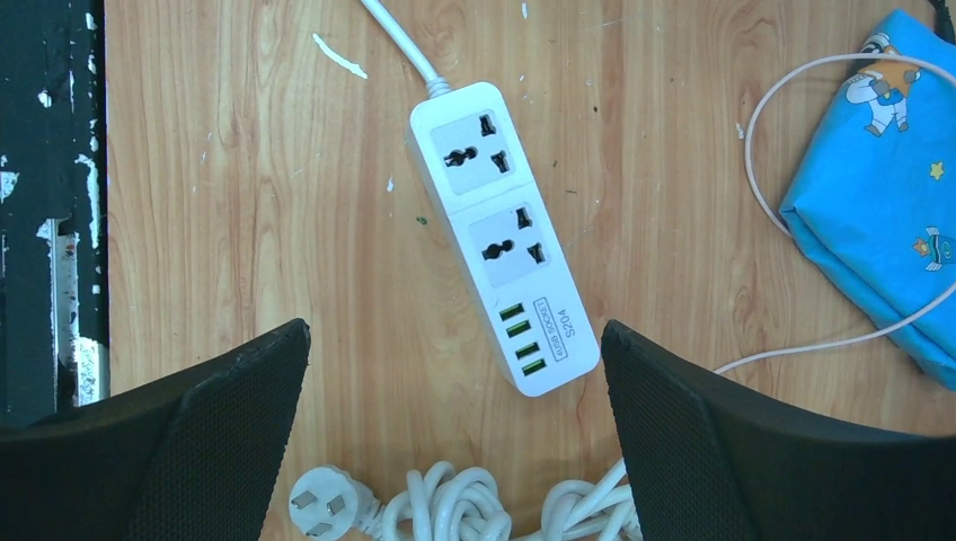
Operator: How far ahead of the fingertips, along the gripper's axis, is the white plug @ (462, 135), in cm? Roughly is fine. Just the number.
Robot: 12
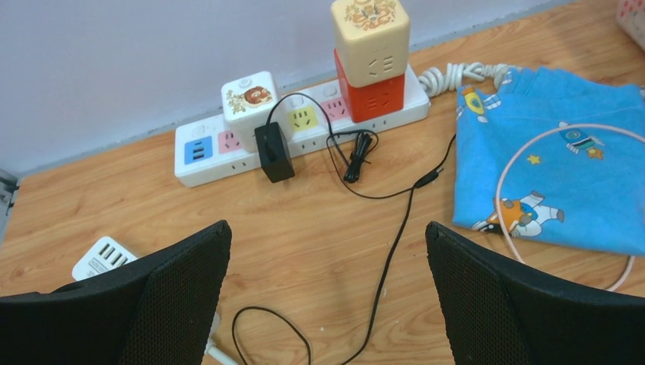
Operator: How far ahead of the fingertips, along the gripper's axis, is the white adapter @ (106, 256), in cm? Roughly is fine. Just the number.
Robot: 7
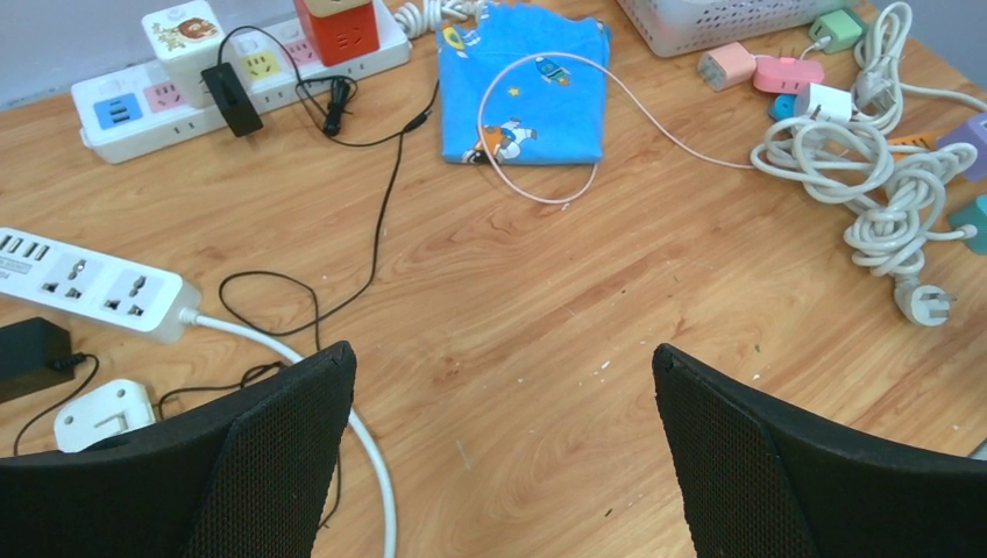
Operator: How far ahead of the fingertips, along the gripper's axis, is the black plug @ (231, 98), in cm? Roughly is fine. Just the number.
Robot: 29
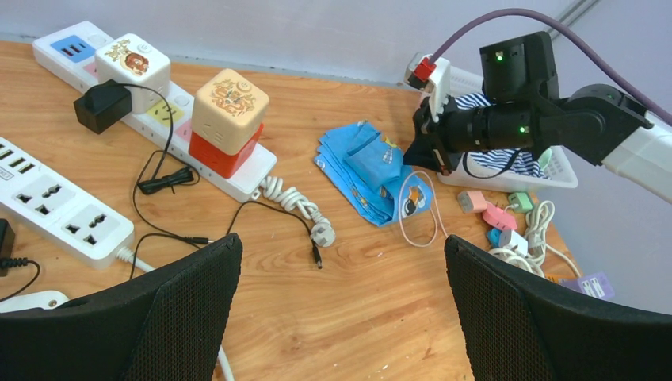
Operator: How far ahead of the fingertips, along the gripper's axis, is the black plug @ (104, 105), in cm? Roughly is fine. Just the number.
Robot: 21
